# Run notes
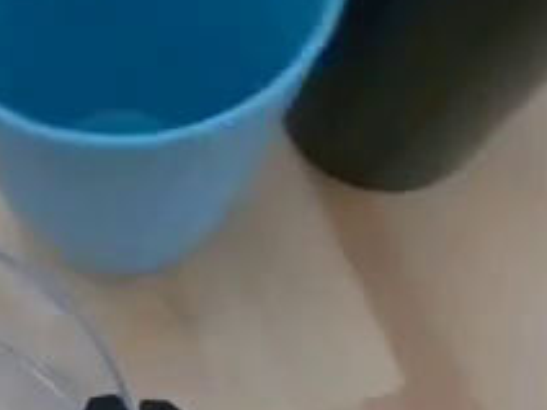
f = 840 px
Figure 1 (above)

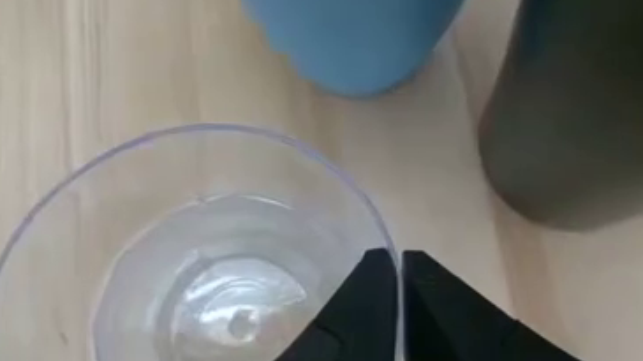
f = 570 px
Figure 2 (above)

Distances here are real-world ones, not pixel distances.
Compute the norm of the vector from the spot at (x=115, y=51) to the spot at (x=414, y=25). Approximately 123 mm
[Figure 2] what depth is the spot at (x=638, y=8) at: Approximately 65 mm
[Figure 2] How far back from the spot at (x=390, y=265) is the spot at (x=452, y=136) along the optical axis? Approximately 98 mm
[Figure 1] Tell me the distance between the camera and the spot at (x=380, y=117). Approximately 216 mm
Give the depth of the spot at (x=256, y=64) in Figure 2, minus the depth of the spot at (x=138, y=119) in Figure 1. -39 mm
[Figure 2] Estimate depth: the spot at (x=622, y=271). Approximately 178 mm
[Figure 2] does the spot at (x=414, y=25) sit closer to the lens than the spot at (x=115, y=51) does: Yep
